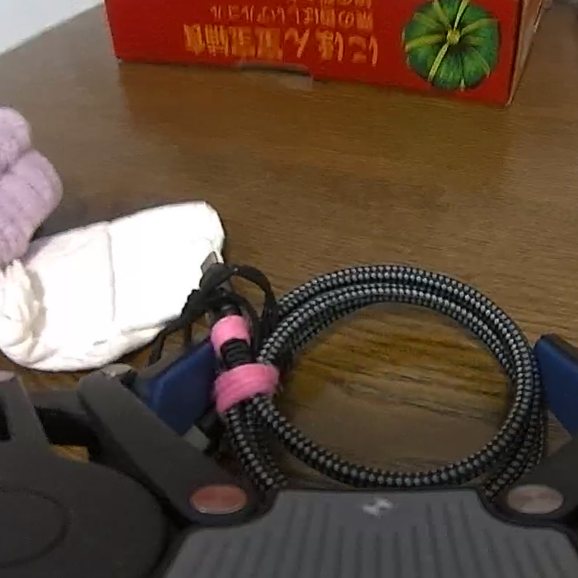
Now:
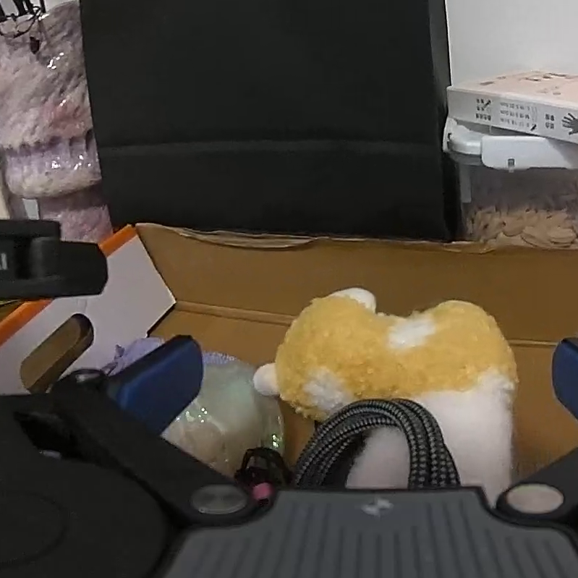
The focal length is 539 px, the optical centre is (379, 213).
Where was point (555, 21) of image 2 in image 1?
out of view
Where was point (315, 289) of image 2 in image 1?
out of view
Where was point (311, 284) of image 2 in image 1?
out of view
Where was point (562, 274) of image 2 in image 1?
out of view
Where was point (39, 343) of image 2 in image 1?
out of view
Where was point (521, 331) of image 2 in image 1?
hidden
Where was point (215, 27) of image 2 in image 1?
out of view
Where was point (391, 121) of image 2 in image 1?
out of view
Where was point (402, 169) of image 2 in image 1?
out of view
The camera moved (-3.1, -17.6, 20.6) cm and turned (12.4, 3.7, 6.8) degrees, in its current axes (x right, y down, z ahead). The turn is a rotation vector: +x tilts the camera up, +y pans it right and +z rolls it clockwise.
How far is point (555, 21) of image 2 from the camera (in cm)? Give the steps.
Same point in image 1: out of view, so can't triangulate
Depth by eye ~ 36.9 cm
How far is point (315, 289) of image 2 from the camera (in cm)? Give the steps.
Same point in image 1: out of view, so can't triangulate
Depth by eye ~ 34.0 cm
